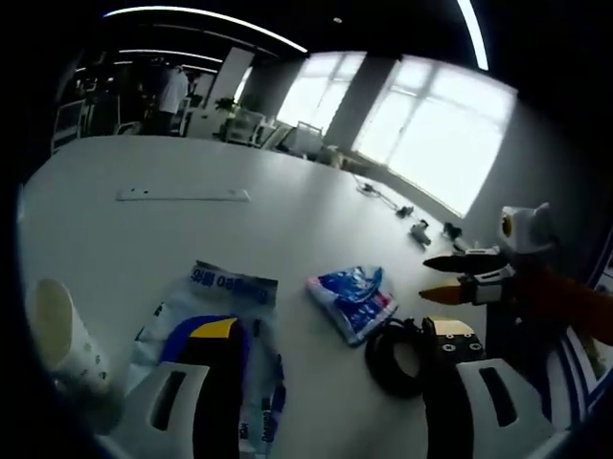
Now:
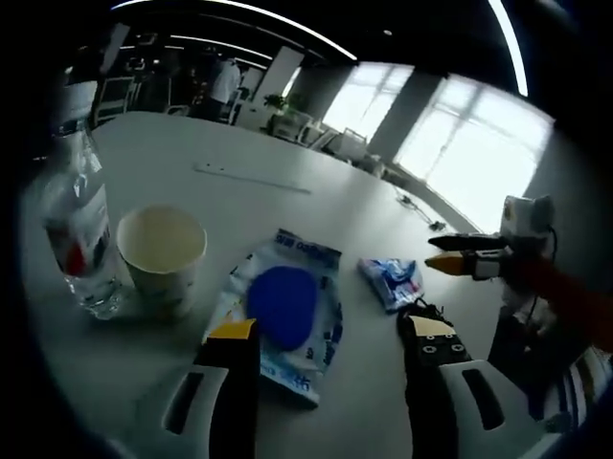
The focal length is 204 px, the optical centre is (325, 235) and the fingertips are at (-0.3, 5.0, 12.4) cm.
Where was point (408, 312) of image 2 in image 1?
[381, 335]
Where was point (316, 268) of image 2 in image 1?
[245, 309]
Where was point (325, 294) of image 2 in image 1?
[259, 343]
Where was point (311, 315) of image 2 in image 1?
[241, 378]
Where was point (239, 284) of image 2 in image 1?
[149, 350]
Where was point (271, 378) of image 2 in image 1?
out of view
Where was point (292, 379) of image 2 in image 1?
out of view
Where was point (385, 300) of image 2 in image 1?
[345, 333]
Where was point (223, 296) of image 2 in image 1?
[133, 370]
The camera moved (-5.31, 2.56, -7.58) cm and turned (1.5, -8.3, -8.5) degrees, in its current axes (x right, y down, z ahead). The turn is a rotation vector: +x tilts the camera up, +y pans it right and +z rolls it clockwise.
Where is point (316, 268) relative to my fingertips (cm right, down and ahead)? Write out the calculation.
In image 1: (245, 309)
Lens distortion: too large to triangulate
Depth ≈ 27.4 cm
Right of the camera = (x - centre x) × depth / focal length = (316 - 325) × 27.4 / 204 = -1.2 cm
Down from the camera = (y - centre y) × depth / focal length = (268 - 235) × 27.4 / 204 = 4.4 cm
Offset = (right, down, depth) - fingertips = (-1.2, 4.4, 27.4) - (-0.3, 5.0, 12.4) = (-0.9, -0.6, 15.0) cm
Between the fingers? no
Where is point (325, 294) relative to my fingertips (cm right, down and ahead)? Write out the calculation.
In image 1: (259, 343)
Lens distortion: too large to triangulate
Depth ≈ 24.8 cm
Right of the camera ≈ 0.0 cm
Down from the camera ≈ 7.4 cm
Offset = (right, down, depth) - fingertips = (0.0, 7.4, 24.8) - (-0.3, 5.0, 12.4) = (0.3, 2.4, 12.4) cm
Between the fingers? no
